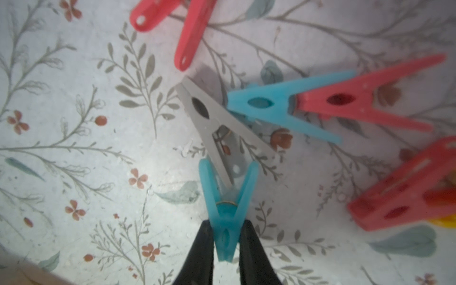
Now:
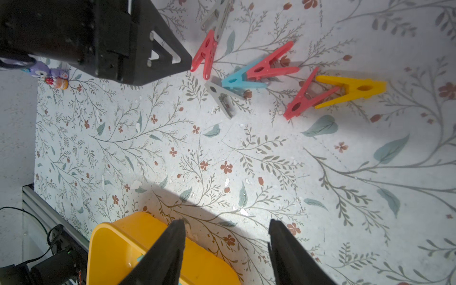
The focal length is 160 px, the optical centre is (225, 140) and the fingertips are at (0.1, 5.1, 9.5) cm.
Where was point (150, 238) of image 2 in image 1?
out of view
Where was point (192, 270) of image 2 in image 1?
out of view
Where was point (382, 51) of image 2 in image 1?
out of view
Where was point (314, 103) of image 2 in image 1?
[435, 219]
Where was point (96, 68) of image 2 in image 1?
out of view
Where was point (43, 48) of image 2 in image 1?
out of view
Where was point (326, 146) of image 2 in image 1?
[402, 273]
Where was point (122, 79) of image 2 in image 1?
out of view
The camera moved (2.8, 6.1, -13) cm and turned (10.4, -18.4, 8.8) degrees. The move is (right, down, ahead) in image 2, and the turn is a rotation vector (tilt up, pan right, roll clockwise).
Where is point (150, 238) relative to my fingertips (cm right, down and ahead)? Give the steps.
In image 1: out of view, so can't triangulate
Estimated depth ≈ 22.3 cm
Right of the camera ≈ -10.5 cm
Down from the camera ≈ 12.9 cm
Offset = (right, down, depth) − fingertips = (-10.5, 12.9, 22.3) − (0.1, 5.1, 9.5) = (-10.6, 7.8, 12.8) cm
Between the fingers? no
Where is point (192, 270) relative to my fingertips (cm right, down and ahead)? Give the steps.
In image 1: out of view, so can't triangulate
Estimated depth ≈ 19.4 cm
Right of the camera ≈ -4.1 cm
Down from the camera ≈ 14.8 cm
Offset = (right, down, depth) − fingertips = (-4.1, 14.8, 19.4) − (0.1, 5.1, 9.5) = (-4.2, 9.7, 9.9) cm
Between the fingers? no
